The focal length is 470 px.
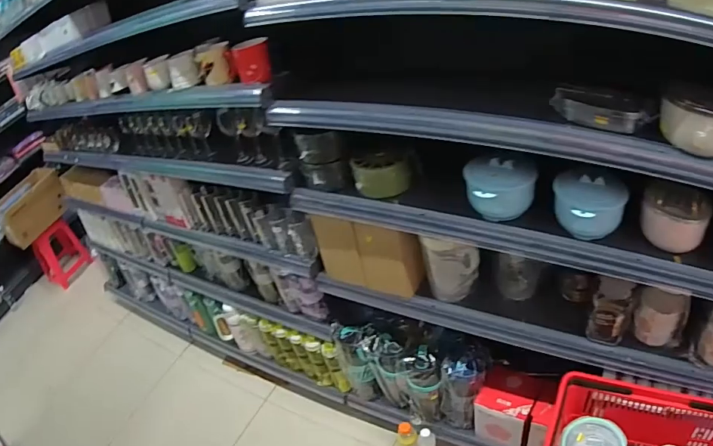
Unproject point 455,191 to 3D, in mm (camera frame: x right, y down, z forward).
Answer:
(219, -72, 1020)

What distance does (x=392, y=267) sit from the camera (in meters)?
1.175

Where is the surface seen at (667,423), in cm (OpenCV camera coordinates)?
(71.7, 46.3, 83.7)

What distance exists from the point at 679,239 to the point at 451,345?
2.464ft

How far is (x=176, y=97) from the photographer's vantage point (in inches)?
48.21

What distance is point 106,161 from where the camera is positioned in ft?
5.673

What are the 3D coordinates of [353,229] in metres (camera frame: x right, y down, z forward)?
(-0.008, 0.016, 1.161)

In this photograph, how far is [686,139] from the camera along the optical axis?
619 mm

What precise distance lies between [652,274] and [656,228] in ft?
0.314

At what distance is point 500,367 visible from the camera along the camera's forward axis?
139.8 centimetres

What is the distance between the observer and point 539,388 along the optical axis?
1284mm

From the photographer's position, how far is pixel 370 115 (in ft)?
2.883

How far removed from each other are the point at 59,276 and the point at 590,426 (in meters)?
3.310

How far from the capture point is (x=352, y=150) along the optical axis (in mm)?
1125

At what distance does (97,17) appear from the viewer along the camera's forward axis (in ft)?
4.693
